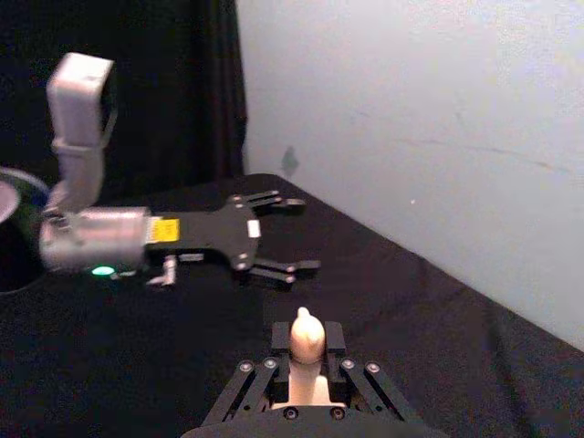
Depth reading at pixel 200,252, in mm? 305
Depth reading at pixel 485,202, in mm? 426
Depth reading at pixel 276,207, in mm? 358
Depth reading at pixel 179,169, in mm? 914
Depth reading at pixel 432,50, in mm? 436
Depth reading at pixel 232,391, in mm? 118
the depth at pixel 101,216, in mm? 290
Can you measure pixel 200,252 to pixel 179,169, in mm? 662
